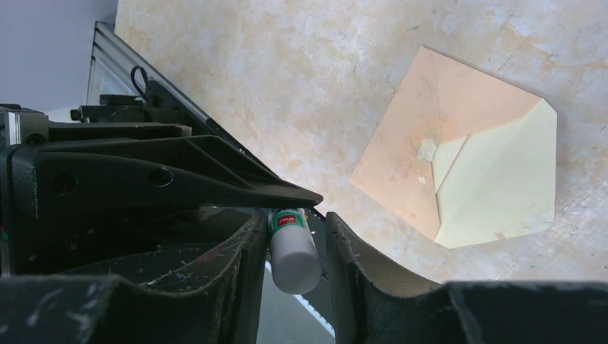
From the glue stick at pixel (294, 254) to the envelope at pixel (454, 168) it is 236 mm.
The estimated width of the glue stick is 19 mm.
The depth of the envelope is 297 mm.
